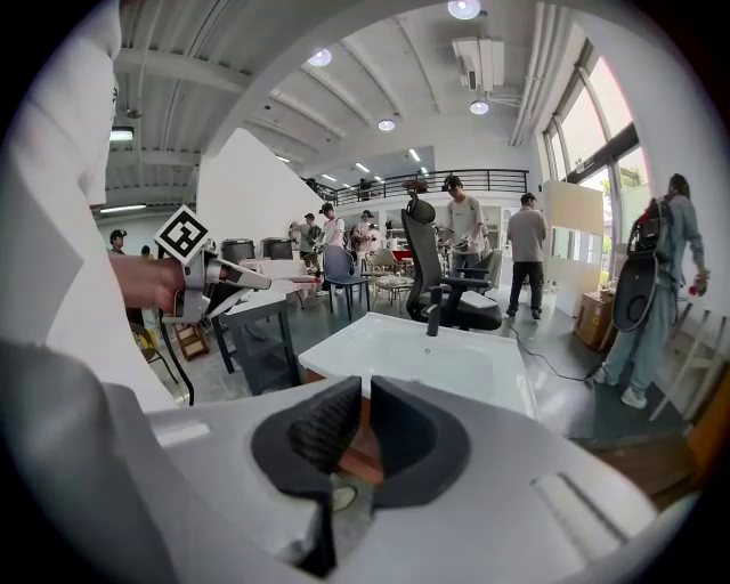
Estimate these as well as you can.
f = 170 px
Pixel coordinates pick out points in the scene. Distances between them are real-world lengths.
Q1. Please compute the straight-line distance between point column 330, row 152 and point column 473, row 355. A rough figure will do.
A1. about 8.5 meters

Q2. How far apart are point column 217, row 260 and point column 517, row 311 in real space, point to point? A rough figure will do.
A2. about 3.2 meters

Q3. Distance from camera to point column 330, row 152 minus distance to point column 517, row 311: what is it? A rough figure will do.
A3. about 4.0 meters

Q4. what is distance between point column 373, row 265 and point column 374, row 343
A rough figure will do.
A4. about 2.2 meters

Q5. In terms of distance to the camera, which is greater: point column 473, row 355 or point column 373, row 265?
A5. point column 373, row 265

